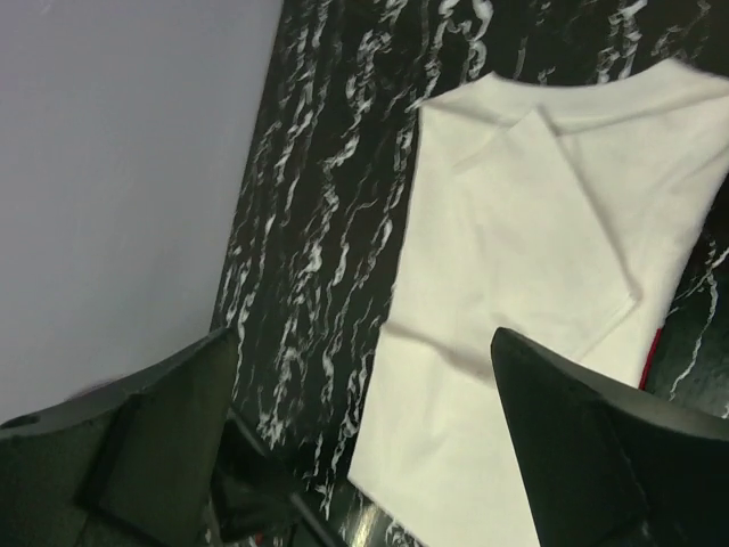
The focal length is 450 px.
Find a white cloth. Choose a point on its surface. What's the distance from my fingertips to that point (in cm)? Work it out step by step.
Where the fingertips would meet: at (363, 336), depth: about 14.9 cm
White cloth: at (560, 202), depth: about 35.5 cm
Forward = object depth - fingertip depth = 35.5 - 14.9 = 20.6 cm
Right of the fingertips: about 15.5 cm
Down from the fingertips: about -8.0 cm
Distance = sqrt(forward^2 + right^2 + down^2) = sqrt(20.6^2 + 15.5^2 + (-8.0)^2) = 27.0 cm
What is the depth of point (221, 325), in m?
0.772
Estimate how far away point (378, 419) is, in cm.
49.1
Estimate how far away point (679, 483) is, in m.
0.061
